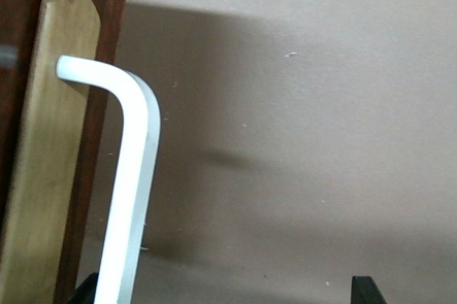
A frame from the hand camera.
Operator: How far am I from the white handle, measured at the fingertips?
A. 86 mm
B. 176 mm
Robot: A.
